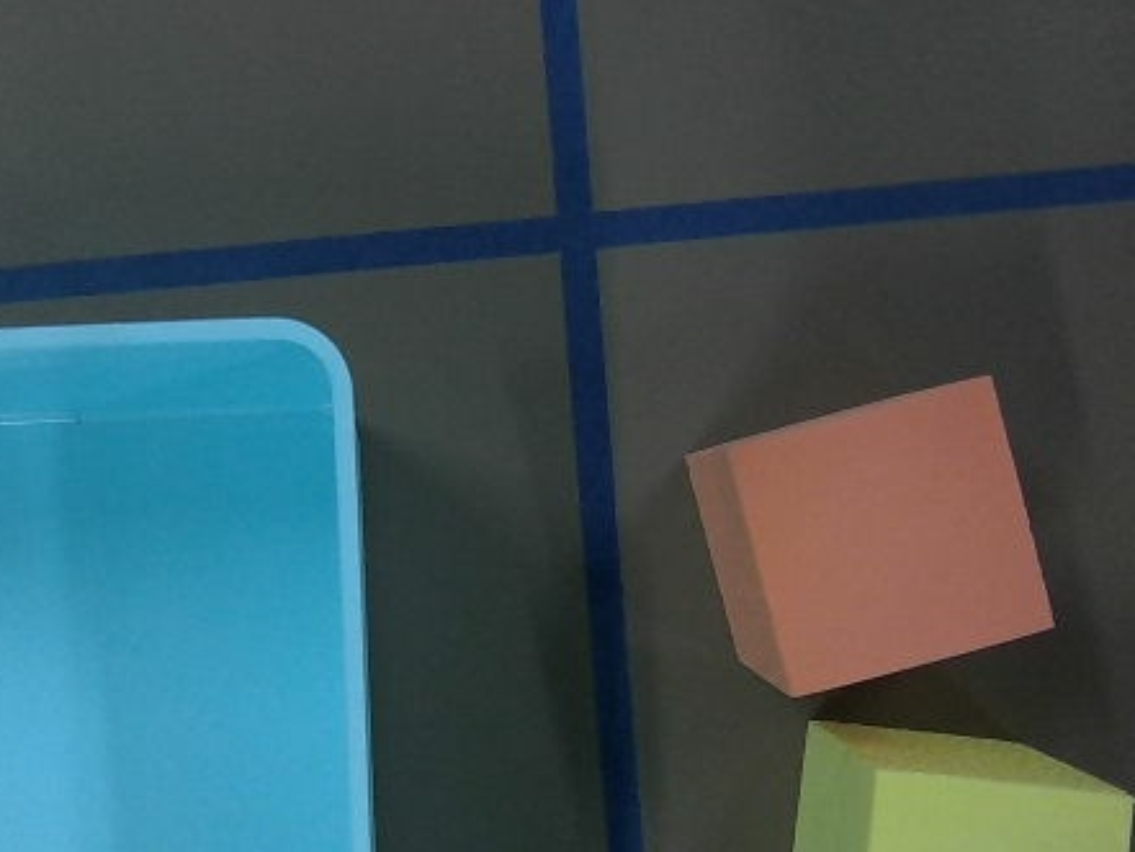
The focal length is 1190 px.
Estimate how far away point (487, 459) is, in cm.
33.5
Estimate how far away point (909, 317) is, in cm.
32.9
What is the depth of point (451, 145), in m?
0.331
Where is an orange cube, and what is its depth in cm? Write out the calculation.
Pixel: (873, 552)
Endpoints: (720, 581), (1023, 500)
Apparent size = sqrt((1023 - 720)^2 + (581 - 500)^2) = 314 px
Real size ≈ 7.5 cm
Distance = focal length * real size / apparent size = 1190 * 7.5 / 314 = 28.4 cm
